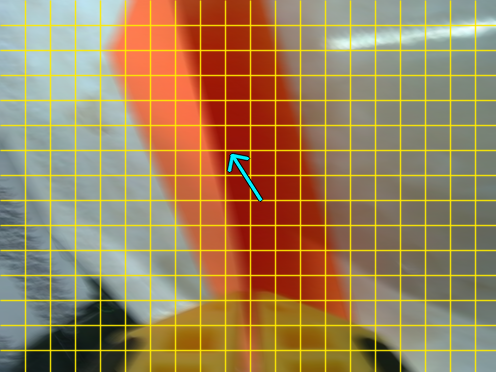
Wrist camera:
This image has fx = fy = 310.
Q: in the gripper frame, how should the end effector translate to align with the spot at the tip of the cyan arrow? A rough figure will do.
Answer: Left 5 mm; up 44 mm.
